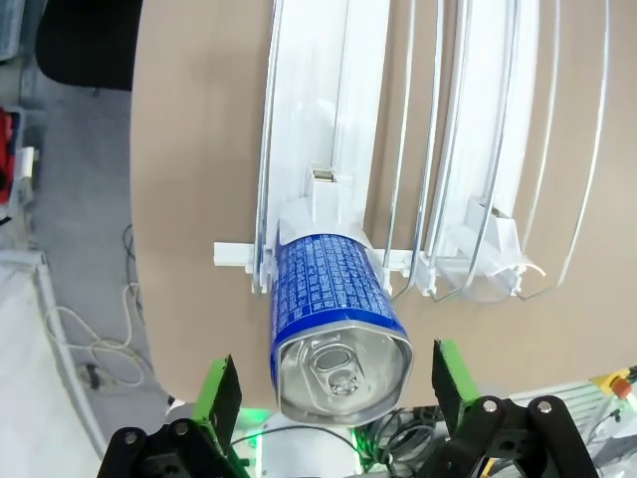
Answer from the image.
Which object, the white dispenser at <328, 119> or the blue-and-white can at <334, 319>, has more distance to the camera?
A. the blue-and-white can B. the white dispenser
B
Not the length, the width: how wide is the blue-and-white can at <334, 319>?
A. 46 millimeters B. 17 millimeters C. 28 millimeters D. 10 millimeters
A
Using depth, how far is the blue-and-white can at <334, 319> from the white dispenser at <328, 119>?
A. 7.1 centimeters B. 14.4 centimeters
B
